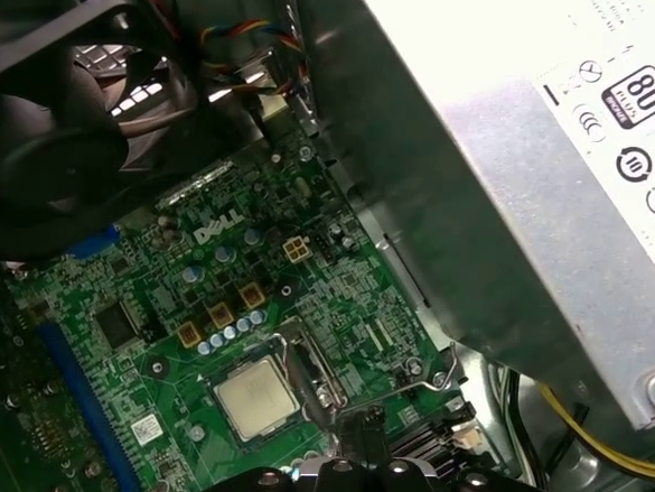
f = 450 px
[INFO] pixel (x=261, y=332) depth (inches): 8.7
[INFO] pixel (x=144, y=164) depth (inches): 6.7
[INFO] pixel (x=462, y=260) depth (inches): 4.9
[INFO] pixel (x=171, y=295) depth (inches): 8.9
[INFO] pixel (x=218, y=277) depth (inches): 8.8
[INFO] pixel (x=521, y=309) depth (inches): 3.9
